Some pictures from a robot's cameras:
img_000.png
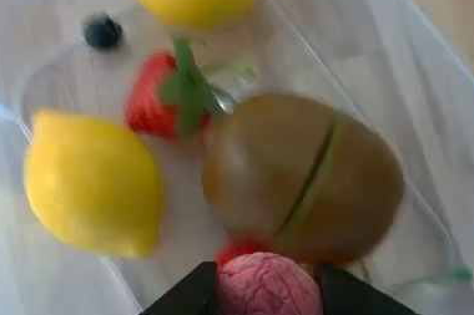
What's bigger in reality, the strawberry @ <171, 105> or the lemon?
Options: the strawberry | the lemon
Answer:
the lemon
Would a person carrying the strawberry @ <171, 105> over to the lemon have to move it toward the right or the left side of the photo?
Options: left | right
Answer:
left
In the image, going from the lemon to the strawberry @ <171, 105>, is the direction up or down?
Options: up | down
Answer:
up
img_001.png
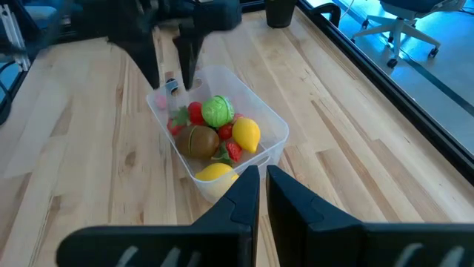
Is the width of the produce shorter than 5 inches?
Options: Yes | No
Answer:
Yes
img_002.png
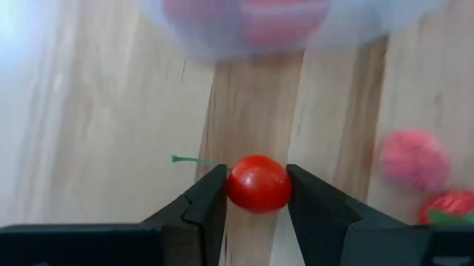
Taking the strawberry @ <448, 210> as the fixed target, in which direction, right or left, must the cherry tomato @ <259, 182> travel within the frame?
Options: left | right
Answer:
right
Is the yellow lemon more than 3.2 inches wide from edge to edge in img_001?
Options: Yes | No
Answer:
No
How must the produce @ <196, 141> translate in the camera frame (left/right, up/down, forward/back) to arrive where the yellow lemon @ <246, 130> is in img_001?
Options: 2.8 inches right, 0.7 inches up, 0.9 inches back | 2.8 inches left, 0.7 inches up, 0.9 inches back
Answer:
2.8 inches right, 0.7 inches up, 0.9 inches back
